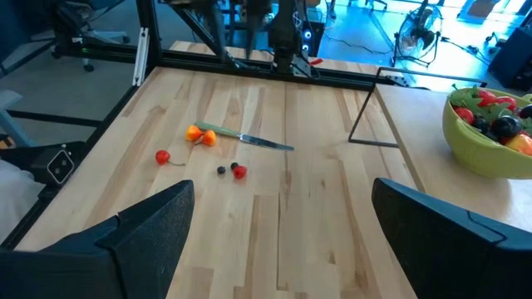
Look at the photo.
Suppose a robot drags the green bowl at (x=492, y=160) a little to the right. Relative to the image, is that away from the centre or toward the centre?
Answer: away from the centre
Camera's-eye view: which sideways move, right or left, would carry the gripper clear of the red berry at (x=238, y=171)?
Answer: right
